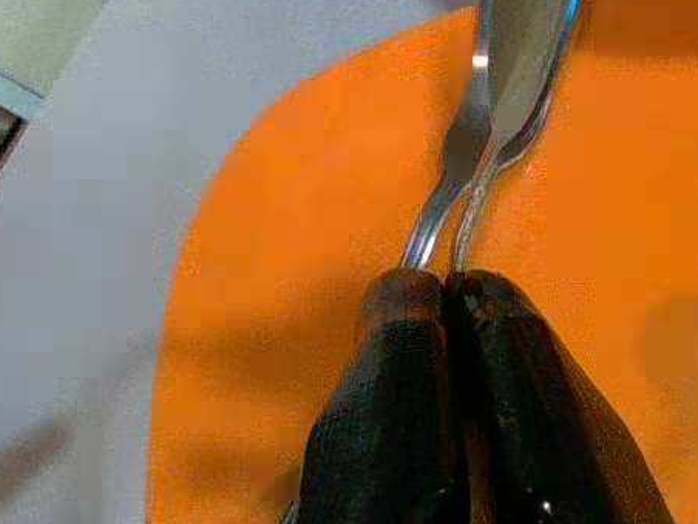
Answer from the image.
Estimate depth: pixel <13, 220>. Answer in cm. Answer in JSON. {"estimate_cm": 33.8}
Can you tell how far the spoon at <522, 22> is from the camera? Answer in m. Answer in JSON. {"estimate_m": 0.123}
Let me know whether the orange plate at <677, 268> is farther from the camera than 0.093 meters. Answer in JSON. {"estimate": true}
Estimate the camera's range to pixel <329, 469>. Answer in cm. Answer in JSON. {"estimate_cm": 6.2}
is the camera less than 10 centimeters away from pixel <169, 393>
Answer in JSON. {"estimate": false}
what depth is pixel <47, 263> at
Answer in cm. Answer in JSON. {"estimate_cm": 29.5}
